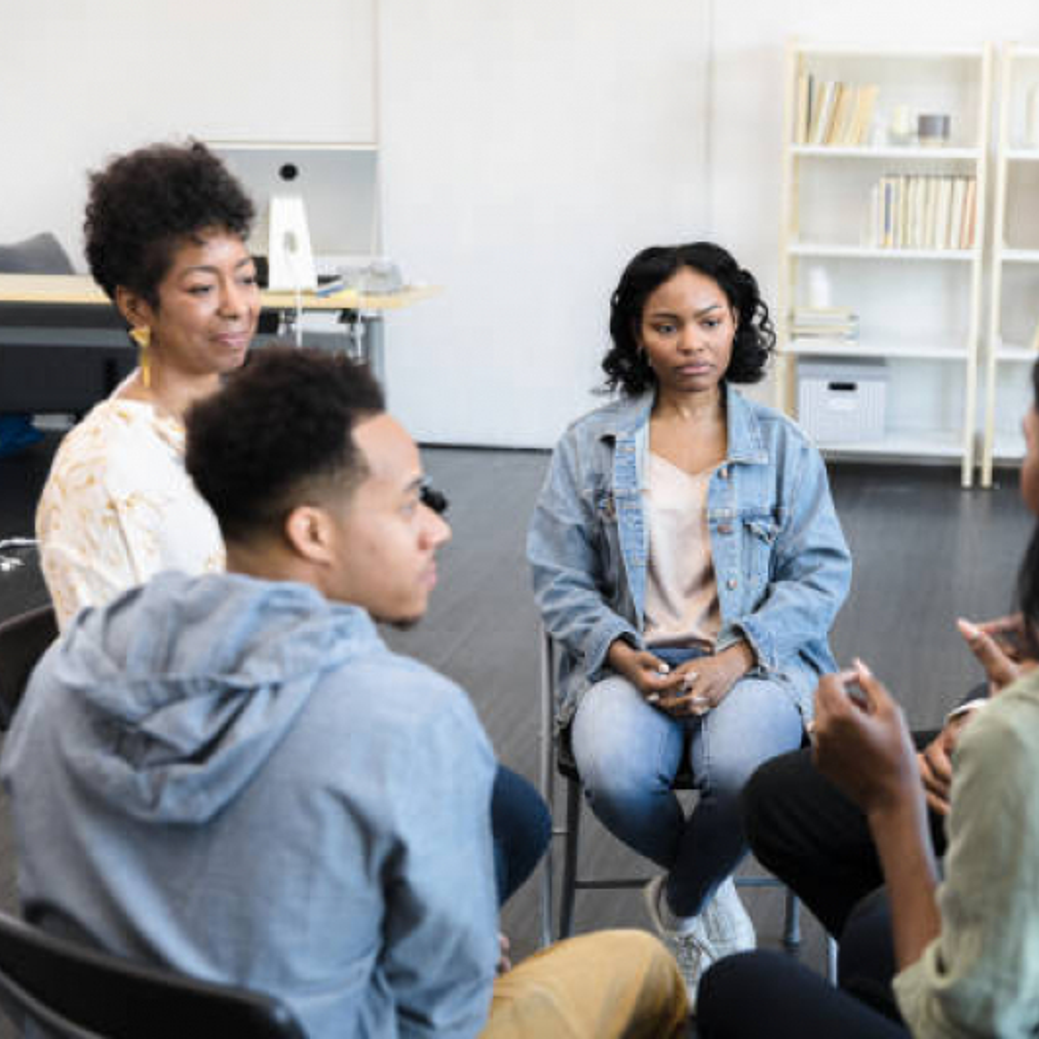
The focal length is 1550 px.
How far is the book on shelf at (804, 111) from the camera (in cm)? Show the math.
Endpoints: (807, 71), (804, 144)
Actual size ≈ 28.6 cm
Size in pixels = √((807 - 804)² + (144 - 71)²) = 73 px
Depth = focal length × actual size / size in pixels = 1550 × 28.6 / 73 = 607.3 cm
